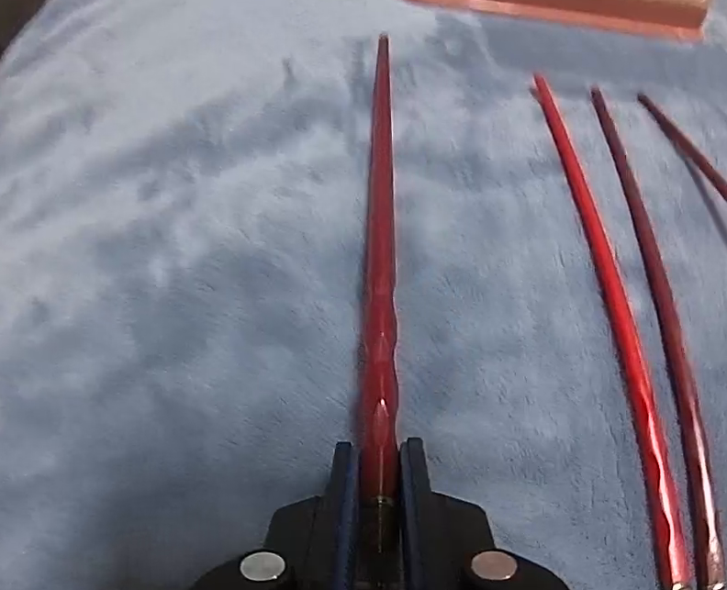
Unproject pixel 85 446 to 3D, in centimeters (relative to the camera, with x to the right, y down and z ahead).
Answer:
(-7.8, 4.2, 14.1)

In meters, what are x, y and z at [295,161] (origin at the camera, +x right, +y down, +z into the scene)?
(-0.024, -0.048, 0.196)

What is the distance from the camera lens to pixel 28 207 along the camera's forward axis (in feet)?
0.607

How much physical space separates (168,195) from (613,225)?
158 mm

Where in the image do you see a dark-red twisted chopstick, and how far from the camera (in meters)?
(379, 283), 0.166 meters

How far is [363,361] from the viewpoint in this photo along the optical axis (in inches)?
6.21

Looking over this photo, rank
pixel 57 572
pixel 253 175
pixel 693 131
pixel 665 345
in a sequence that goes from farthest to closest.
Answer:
pixel 693 131 > pixel 253 175 > pixel 665 345 > pixel 57 572

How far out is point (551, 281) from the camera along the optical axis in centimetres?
17.5

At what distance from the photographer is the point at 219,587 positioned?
2.72 inches

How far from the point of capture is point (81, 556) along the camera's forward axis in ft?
0.417

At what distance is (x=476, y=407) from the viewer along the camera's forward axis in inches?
6.05

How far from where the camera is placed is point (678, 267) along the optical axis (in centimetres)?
18.0

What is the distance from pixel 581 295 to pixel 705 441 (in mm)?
63

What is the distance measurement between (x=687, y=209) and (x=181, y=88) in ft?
0.694

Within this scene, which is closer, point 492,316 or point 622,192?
point 492,316

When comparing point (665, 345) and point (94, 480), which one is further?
point (665, 345)

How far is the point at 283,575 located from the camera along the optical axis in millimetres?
73

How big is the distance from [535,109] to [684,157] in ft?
0.224
